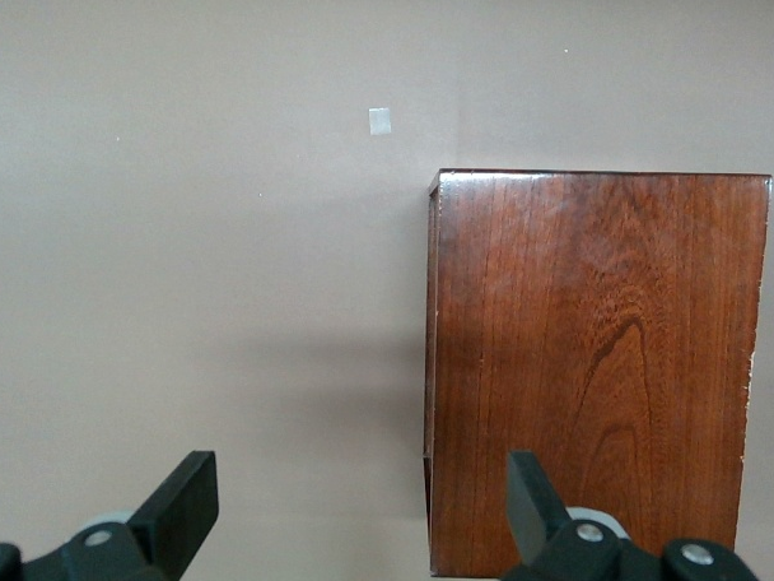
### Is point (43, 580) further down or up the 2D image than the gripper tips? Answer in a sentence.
In the 2D image, point (43, 580) appears further down.

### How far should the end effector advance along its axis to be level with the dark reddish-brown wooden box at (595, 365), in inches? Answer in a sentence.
The gripper's remaining advance to be level with the dark reddish-brown wooden box at (595, 365) is 9.0 inches.

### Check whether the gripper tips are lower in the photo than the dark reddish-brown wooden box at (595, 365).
Yes.

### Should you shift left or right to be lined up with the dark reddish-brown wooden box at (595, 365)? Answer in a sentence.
The dark reddish-brown wooden box at (595, 365) lies to the gripper's right.

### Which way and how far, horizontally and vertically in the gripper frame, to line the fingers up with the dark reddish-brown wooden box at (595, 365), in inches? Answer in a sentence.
In the end effector's frame, pointing the fingers straight at the dark reddish-brown wooden box at (595, 365) calls for a shift of 6.8 inches right and 1.0 inches down.

